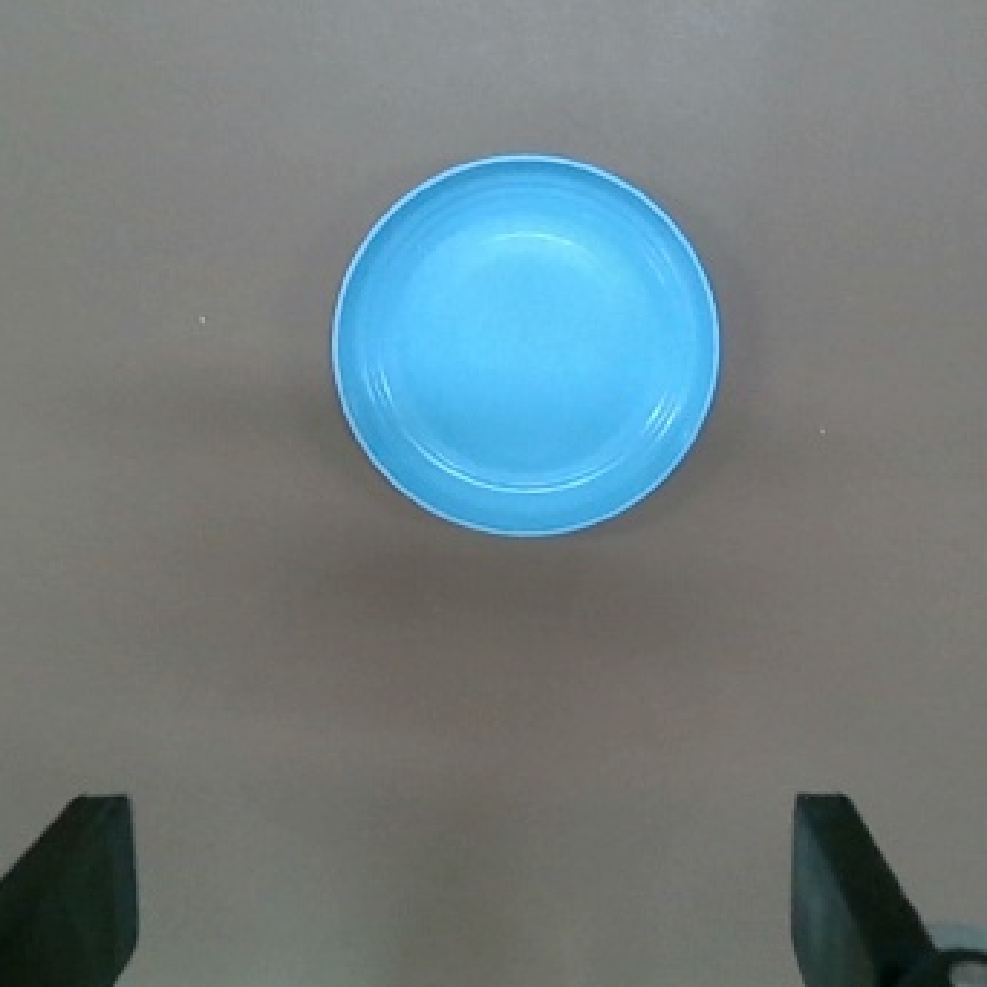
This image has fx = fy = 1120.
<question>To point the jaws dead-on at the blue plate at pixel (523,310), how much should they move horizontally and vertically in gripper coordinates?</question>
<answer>0.3 centimeters to the right; 7.0 centimeters up</answer>
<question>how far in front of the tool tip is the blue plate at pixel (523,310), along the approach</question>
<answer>42.7 centimeters</answer>
